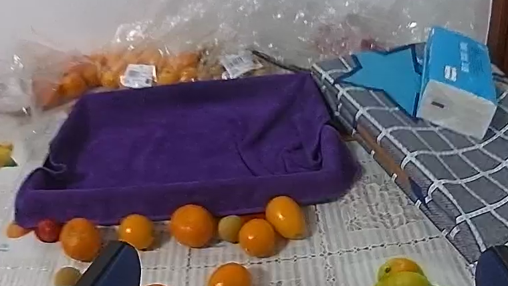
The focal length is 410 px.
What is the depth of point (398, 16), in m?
0.664
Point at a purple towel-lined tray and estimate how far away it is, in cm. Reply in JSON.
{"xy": [226, 147], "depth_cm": 46.9}
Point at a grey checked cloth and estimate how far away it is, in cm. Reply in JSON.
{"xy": [490, 189], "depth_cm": 38.0}
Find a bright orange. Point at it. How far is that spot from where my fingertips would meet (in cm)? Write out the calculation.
Where the fingertips would meet: at (311, 243), depth ≈ 12.9 cm
Bright orange: at (190, 223), depth ≈ 34.8 cm
Forward = object depth - fingertip depth = 34.8 - 12.9 = 21.9 cm
Right of the fingertips ≈ -10.5 cm
Down from the fingertips ≈ 4.6 cm
Straight-line distance = √(forward² + right² + down²) = √(21.9² + (-10.5)² + 4.6²) = 24.7 cm
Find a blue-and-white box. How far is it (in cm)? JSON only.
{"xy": [457, 99], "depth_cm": 44.0}
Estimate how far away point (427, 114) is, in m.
0.465
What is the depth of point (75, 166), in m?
0.443
